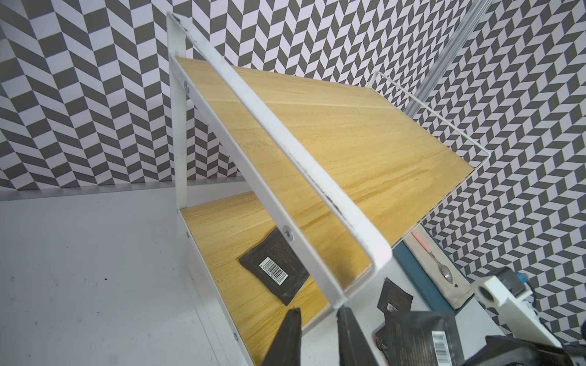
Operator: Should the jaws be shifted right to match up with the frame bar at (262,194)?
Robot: no
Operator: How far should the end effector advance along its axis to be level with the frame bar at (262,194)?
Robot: Still 4 centimetres.
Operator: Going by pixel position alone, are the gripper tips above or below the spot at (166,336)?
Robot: In the picture, the gripper tips are above the spot at (166,336).
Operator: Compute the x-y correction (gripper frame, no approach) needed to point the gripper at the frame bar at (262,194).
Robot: It's 2 centimetres to the left and 4 centimetres up.
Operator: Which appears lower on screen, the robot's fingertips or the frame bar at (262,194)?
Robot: In the picture, the robot's fingertips appear lower than the frame bar at (262,194).
